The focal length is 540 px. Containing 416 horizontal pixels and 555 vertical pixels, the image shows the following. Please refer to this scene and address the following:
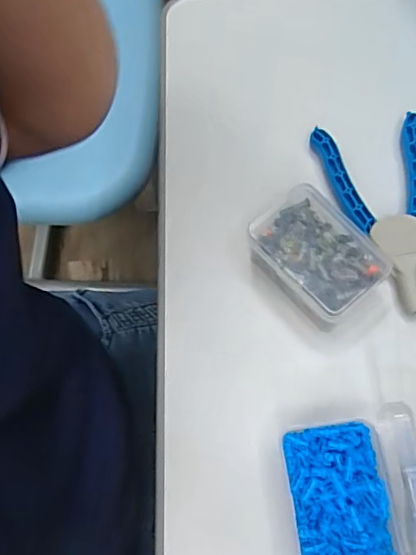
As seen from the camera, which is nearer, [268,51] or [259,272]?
[259,272]

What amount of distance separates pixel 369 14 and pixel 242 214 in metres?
0.19

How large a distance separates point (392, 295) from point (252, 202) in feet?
0.36

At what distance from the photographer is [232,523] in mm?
284

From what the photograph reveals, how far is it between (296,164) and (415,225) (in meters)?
0.09

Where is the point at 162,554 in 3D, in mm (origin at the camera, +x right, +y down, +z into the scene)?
(-24, 147, 281)

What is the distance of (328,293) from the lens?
11.94 inches

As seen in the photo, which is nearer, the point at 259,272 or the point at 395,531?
the point at 395,531

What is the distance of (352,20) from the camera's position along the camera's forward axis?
1.341 feet

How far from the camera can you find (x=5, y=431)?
10.44 inches

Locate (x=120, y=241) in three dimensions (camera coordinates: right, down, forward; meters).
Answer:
(-0.164, -0.067, 1.039)

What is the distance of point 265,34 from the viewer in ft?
1.43

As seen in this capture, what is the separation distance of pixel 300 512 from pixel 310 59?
342mm

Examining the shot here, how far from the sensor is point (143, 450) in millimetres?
425

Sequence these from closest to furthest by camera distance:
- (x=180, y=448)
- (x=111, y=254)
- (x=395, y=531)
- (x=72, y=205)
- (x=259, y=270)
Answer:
(x=395, y=531)
(x=180, y=448)
(x=259, y=270)
(x=72, y=205)
(x=111, y=254)

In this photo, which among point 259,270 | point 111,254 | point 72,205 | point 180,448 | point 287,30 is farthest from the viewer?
point 111,254

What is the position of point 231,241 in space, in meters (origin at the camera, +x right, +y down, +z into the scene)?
(0.015, -0.022, 0.345)

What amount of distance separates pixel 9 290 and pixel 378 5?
327 millimetres

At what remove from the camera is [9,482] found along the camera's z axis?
266 millimetres

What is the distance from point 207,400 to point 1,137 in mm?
179

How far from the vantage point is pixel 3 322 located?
0.895ft

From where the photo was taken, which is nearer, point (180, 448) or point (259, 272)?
point (180, 448)

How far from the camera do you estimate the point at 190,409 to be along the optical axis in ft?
1.00
